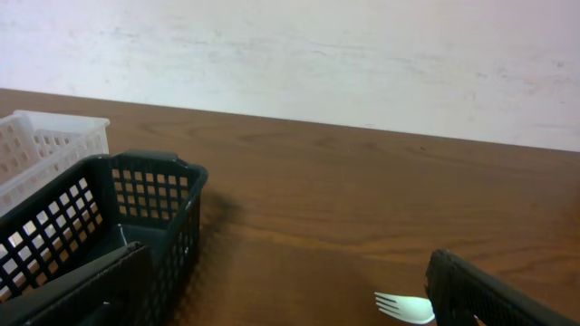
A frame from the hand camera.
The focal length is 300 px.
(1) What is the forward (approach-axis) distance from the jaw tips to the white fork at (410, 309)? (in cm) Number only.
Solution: 11.6
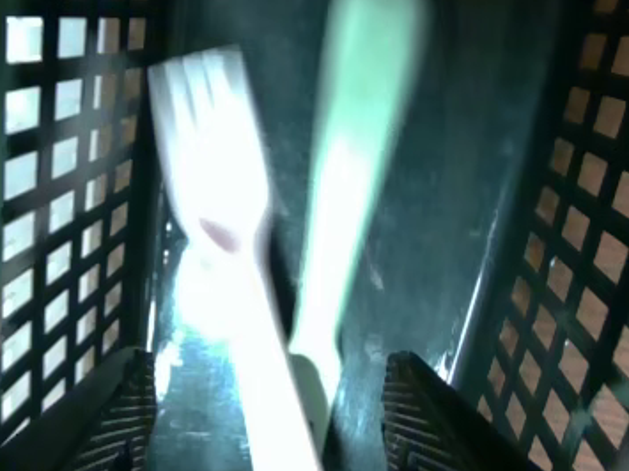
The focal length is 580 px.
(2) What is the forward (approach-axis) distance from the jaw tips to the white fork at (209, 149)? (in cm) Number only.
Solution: 7.6
